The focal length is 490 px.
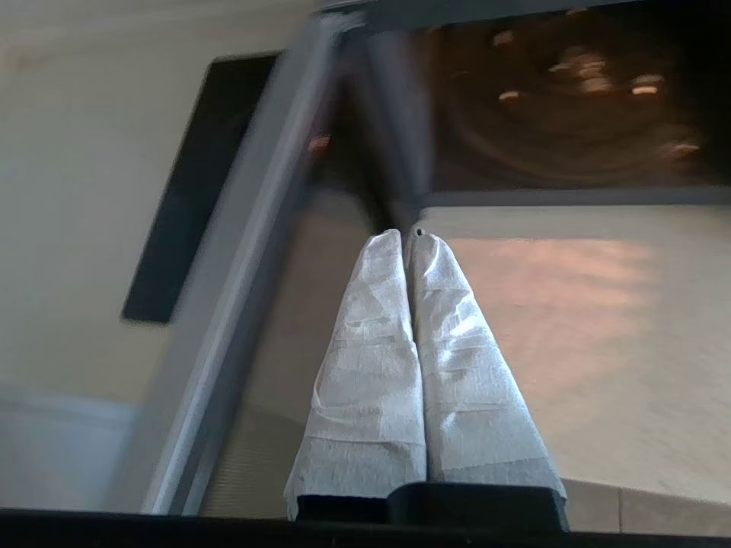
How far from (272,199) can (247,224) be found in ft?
0.065

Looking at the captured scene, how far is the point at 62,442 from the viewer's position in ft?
1.929

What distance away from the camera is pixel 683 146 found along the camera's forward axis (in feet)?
1.508

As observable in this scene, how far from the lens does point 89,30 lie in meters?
0.828

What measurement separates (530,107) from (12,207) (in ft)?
2.624

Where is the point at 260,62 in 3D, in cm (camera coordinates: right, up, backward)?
(-15.9, 31.9, -73.0)

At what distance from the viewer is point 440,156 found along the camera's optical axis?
53.5 cm

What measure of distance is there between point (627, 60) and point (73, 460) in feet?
2.513

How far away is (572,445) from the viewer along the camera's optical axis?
430 mm

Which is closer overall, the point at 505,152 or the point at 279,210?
the point at 279,210

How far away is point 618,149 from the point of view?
1.572ft

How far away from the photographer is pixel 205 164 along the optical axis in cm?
68.6

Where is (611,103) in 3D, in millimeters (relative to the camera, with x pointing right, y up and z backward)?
(248, 173, -496)

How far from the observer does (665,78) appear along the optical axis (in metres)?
0.485

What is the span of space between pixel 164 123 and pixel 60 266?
263mm

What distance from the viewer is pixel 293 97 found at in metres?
0.284

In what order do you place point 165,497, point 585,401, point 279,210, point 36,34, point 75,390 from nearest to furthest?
point 165,497 < point 279,210 < point 585,401 < point 75,390 < point 36,34

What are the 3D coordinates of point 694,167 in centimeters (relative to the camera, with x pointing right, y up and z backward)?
(30.2, 9.8, -45.1)

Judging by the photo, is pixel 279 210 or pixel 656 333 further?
pixel 656 333

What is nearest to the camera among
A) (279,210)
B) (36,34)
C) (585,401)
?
(279,210)

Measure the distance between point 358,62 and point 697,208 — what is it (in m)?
0.370

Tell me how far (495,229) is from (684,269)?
0.585ft
